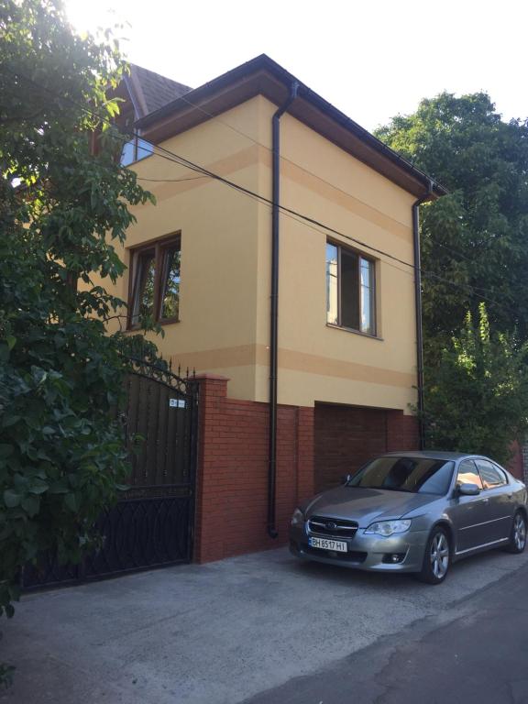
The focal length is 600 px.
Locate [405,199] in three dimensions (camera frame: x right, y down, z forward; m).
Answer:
(3.05, -3.29, 13.00)

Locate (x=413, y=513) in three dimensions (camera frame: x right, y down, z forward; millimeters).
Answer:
(1682, 1816, 6777)

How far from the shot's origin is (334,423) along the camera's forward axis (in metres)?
11.5

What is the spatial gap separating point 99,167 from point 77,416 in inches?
176

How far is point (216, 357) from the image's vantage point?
9352mm

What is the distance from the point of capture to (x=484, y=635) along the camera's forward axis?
17.1 ft

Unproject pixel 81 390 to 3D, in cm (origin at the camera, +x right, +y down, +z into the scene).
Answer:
(-124, 26, 409)

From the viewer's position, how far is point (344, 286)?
11.5m

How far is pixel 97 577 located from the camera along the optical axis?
6.59 meters

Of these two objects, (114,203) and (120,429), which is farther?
(114,203)

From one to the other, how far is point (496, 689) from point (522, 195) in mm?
15037

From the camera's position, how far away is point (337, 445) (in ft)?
38.0

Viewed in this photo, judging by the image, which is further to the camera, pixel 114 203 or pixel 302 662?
pixel 114 203

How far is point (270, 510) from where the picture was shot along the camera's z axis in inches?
337

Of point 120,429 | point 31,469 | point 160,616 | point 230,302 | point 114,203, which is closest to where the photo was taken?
point 31,469

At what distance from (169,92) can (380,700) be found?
12691mm

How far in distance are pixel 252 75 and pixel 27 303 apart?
21.8 ft

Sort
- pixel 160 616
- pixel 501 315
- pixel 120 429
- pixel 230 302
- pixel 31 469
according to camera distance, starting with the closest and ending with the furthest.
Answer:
1. pixel 31 469
2. pixel 120 429
3. pixel 160 616
4. pixel 230 302
5. pixel 501 315

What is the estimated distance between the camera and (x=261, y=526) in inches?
333

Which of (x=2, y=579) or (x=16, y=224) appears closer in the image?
(x=2, y=579)

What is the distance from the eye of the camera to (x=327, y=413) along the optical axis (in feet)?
37.3

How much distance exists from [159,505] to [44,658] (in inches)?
115

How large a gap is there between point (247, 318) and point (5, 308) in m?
5.22
